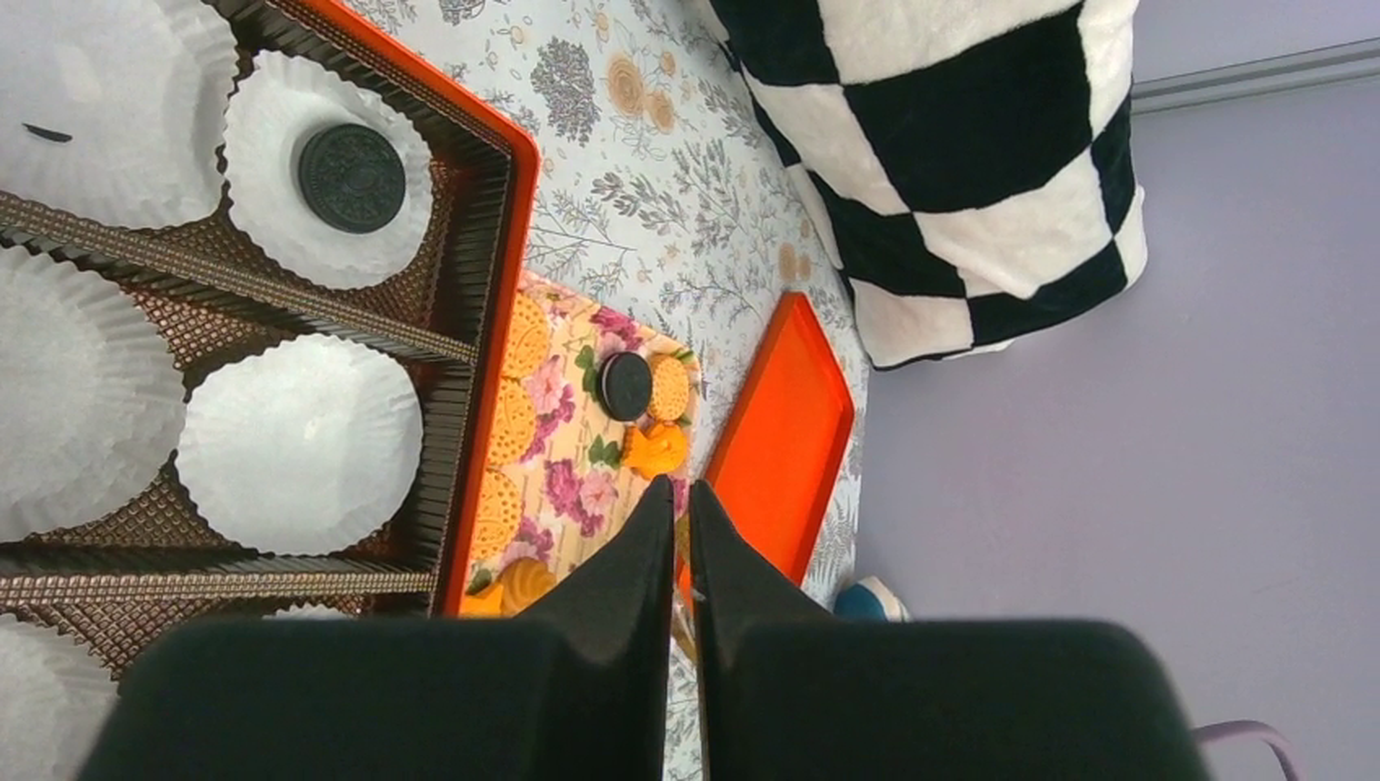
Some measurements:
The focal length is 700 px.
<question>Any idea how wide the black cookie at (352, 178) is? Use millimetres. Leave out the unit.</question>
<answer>45</answer>
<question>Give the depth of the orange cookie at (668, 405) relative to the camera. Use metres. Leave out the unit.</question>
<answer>0.505</answer>
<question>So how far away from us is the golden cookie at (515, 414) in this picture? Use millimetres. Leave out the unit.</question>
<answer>387</answer>
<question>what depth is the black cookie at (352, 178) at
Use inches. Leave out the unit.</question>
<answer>11.9</answer>
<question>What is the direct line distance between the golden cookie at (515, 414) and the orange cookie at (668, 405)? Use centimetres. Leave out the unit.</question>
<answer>14.3</answer>
